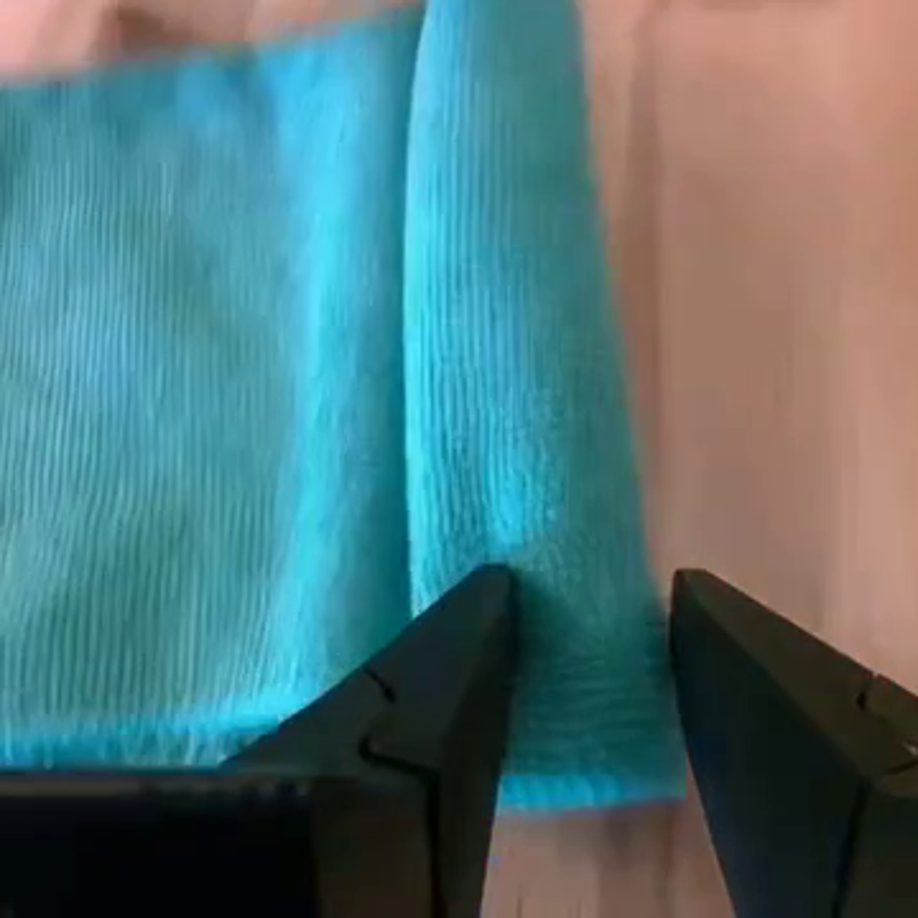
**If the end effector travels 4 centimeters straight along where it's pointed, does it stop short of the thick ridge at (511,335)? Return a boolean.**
False

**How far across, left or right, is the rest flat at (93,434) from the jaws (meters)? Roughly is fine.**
Left by 0.09 meters

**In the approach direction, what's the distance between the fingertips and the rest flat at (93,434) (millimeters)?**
Roughly 38 millimeters

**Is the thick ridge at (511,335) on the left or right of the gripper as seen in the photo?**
Left

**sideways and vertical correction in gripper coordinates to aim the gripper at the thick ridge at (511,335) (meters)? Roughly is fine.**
Left by 0.01 meters, then up by 0.03 meters

